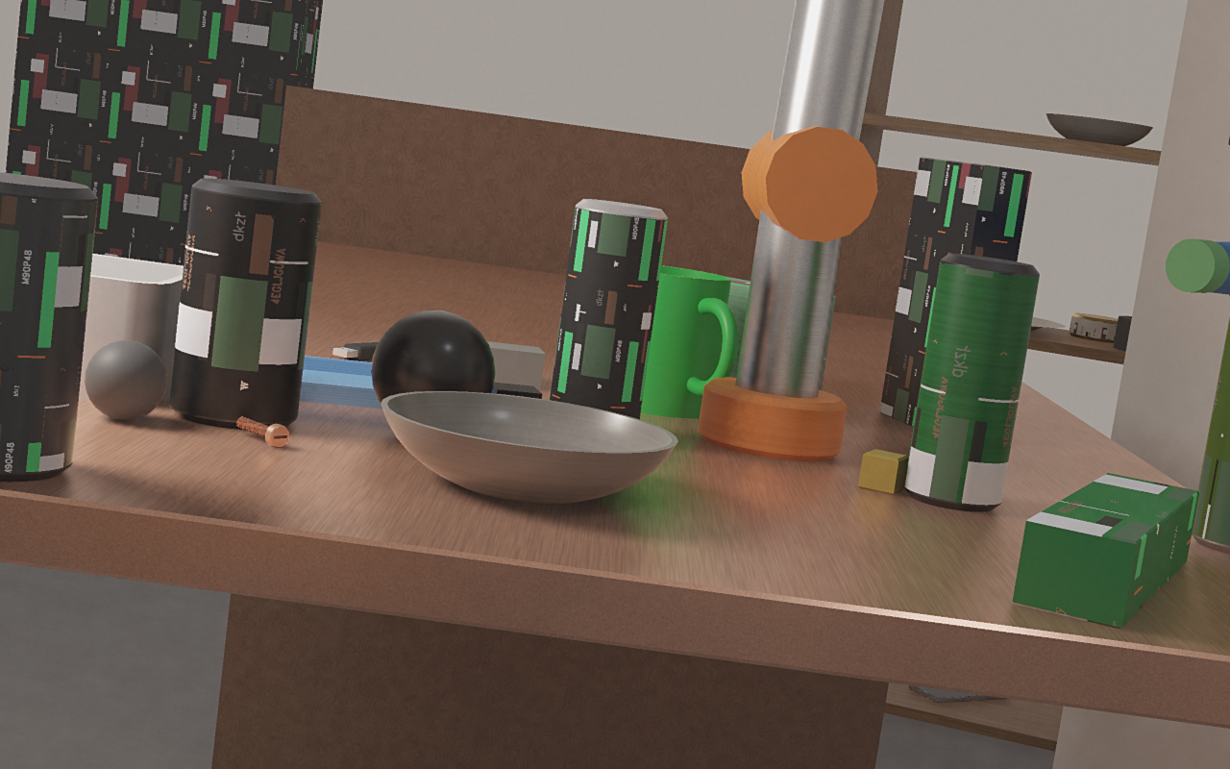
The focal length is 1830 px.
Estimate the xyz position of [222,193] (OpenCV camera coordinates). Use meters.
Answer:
(-0.195, -0.095, 0.911)

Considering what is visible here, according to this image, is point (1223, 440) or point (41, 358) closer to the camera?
point (41, 358)

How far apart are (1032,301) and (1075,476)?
218mm

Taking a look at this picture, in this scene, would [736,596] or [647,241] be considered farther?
[647,241]

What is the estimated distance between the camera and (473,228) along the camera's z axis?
6.961 ft

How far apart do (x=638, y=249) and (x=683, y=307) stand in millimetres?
142

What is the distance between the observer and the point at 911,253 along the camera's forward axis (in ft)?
4.251

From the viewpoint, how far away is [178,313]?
0.985 metres

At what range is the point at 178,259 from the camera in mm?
3452

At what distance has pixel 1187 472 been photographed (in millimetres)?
1874

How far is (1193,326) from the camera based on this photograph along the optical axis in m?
1.920

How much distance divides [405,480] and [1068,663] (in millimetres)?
315

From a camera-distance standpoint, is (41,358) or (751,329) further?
(751,329)

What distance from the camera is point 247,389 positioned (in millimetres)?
924

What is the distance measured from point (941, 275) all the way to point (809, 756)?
1326 millimetres

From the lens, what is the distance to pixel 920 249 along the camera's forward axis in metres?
1.284

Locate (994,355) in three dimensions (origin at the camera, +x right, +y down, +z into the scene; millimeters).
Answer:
(200, -15, 965)
